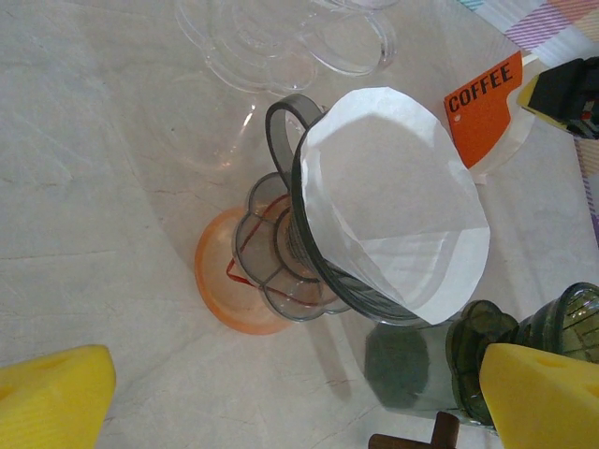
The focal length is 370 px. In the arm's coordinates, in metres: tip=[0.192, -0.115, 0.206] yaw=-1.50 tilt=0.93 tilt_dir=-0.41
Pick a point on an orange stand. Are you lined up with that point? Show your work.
Orange stand: pixel (229, 291)
Going straight down, the gripper lands at: (145, 357)
Error right in the image ~ 0.056 m
Error up in the image ~ 0.048 m
Image right, in the arm's axes = (cos(yaw), sin(yaw)) = (cos(-1.50), sin(-1.50)) = (0.071, -0.997)
Image up, in the arm's axes = (-sin(yaw), cos(yaw)) = (0.997, 0.071)
Move = error right * image right + error up * image up = 0.056 * (0.071, -0.997) + 0.048 * (0.997, 0.071) = (0.052, -0.052) m
Goal = tip + move = (0.192, -0.115) + (0.052, -0.052) = (0.244, -0.167) m
Length of the move = sqrt(0.052**2 + (-0.052)**2) = 0.074 m
Lined up (within 0.02 m)? 0.074 >= 0.02, so no
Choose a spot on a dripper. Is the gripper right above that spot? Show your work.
Dripper: pixel (304, 238)
Going straight down, the gripper lands at: (145, 357)
Error right in the image ~ 0.023 m
Error up in the image ~ 0.044 m
Image right, in the arm's axes = (cos(yaw), sin(yaw)) = (cos(-1.50), sin(-1.50)) = (0.071, -0.997)
Image up, in the arm's axes = (-sin(yaw), cos(yaw)) = (0.997, 0.071)
Move = error right * image right + error up * image up = 0.023 * (0.071, -0.997) + 0.044 * (0.997, 0.071) = (0.046, -0.020) m
Goal = tip + move = (0.192, -0.115) + (0.046, -0.020) = (0.238, -0.135) m
Length of the move = sqrt(0.046**2 + (-0.020)**2) = 0.050 m
Lined up (within 0.02 m)? 0.050 >= 0.02, so no
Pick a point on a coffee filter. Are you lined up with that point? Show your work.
Coffee filter: pixel (393, 215)
Going straight down, the gripper lands at: (145, 357)
Error right in the image ~ 0.093 m
Error up in the image ~ 0.074 m
Image right, in the arm's axes = (cos(yaw), sin(yaw)) = (cos(-1.50), sin(-1.50)) = (0.071, -0.997)
Image up, in the arm's axes = (-sin(yaw), cos(yaw)) = (0.997, 0.071)
Move = error right * image right + error up * image up = 0.093 * (0.071, -0.997) + 0.074 * (0.997, 0.071) = (0.080, -0.087) m
Goal = tip + move = (0.192, -0.115) + (0.080, -0.087) = (0.272, -0.202) m
Length of the move = sqrt(0.080**2 + (-0.087)**2) = 0.118 m
Lined up (within 0.02 m)? 0.118 >= 0.02, so no
